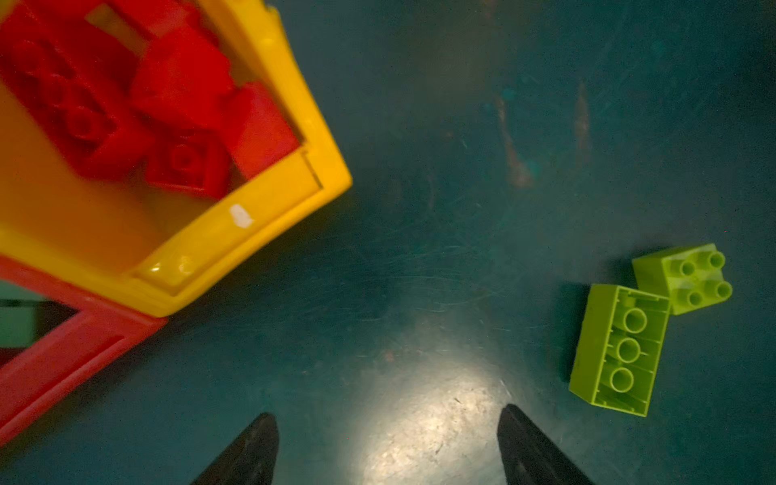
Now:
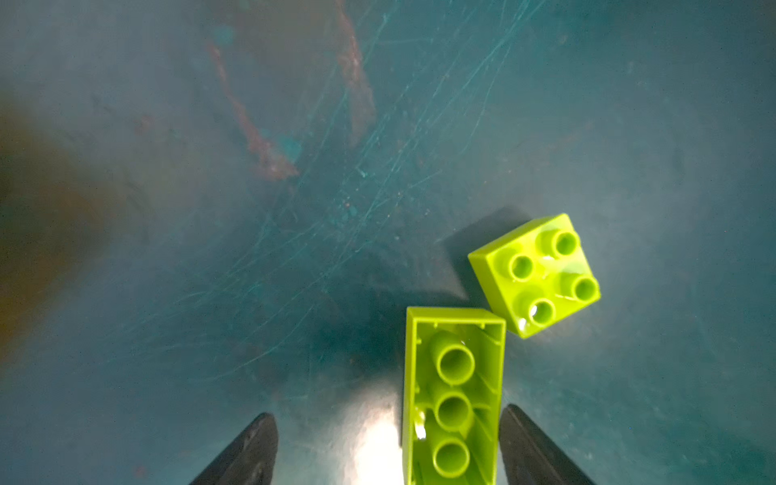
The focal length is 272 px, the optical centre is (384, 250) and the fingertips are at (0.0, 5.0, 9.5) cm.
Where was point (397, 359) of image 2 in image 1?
[573, 318]
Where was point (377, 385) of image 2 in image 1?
[557, 332]
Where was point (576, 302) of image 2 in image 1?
[717, 297]
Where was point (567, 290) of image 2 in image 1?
[713, 288]
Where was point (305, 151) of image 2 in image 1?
[543, 173]
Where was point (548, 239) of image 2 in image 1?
[705, 256]
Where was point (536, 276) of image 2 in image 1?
[694, 276]
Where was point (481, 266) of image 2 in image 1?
[649, 266]
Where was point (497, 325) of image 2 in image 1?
[666, 300]
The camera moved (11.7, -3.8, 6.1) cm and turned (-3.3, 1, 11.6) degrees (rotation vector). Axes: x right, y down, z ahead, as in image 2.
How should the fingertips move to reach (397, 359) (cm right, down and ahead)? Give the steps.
Match in image 1: (573, 318)
Lens distortion: small
Corrected for the turn = (573, 318) rotated by (3.3, -1, -11.6) degrees = (573, 263)
Disparity in x = 573 - 397 = 176 px
Pixels from centre = 573 - 384 = 189 px
Depth = (focal length * move right - pixels from centre * move ahead) / disparity = (272 * 11.7 - 189 * 6.1) / 176 = (3182.4 - 1152.9) / 176 = 2029.5 / 176 = 11.5 cm
Right of the camera ~ 0.5 cm
Down from the camera ~ 4.3 cm
From the fingertips = (right, down, depth) - fingertips = (0.5, 4.3, 11.5) - (0.0, 5.0, 9.5) = (0.5, -0.7, 2.0) cm
Is that point where the fingertips would close? no
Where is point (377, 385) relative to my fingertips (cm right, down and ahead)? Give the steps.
Match in image 1: (557, 332)
Lens distortion: small
Corrected for the turn = (557, 332) rotated by (3.3, -1, -11.6) degrees = (560, 280)
Disparity in x = 560 - 377 = 183 px
Pixels from centre = 560 - 384 = 176 px
Depth = (focal length * move right - pixels from centre * move ahead) / disparity = (272 * 11.7 - 176 * 6.1) / 183 = (3182.4 - 1073.6) / 183 = 2108.8 / 183 = 11.5 cm
Right of the camera ~ -0.3 cm
Down from the camera ~ 5.3 cm
From the fingertips = (right, down, depth) - fingertips = (-0.3, 5.3, 11.5) - (0.0, 5.0, 9.5) = (-0.3, 0.3, 2.0) cm
Is that point where the fingertips would close? no
